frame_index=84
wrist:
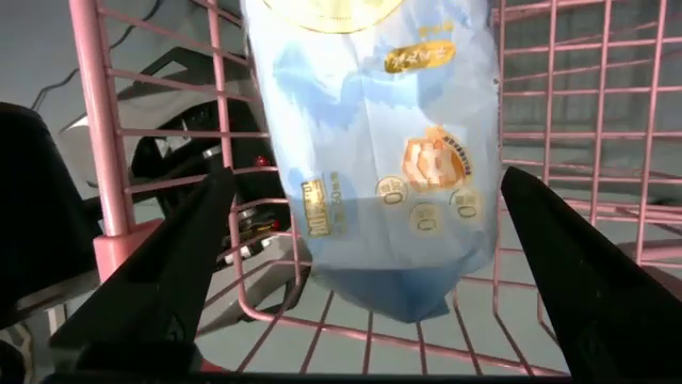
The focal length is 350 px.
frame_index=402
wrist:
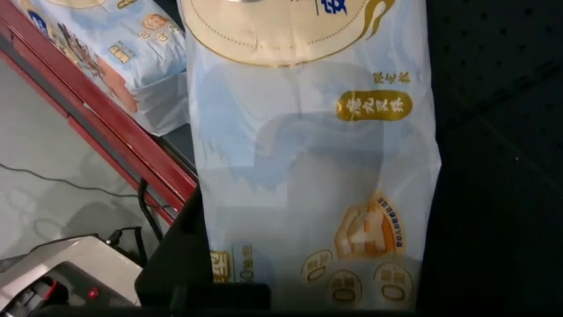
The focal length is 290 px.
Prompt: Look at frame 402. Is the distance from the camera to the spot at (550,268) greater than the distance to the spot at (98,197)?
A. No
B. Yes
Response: A

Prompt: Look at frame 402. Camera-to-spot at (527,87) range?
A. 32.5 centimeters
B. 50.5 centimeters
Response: A

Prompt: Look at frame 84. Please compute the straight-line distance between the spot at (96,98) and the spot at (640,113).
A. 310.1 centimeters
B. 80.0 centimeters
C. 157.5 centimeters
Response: B

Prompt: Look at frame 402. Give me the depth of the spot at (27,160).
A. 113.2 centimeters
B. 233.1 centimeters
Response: A

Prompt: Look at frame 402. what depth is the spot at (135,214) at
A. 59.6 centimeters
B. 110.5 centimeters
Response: B

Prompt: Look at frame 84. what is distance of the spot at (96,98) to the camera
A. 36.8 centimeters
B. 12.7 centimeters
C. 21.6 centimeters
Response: B

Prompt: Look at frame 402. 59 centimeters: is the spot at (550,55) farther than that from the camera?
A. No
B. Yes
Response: A

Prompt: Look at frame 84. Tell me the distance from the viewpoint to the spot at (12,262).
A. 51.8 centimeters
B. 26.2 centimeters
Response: B

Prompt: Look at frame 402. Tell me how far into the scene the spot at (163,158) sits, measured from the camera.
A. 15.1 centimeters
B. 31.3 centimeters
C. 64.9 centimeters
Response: B

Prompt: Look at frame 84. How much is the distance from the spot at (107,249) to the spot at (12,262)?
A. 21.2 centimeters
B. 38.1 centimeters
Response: A

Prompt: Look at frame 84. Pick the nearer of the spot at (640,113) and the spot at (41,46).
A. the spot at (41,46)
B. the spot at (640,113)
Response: B

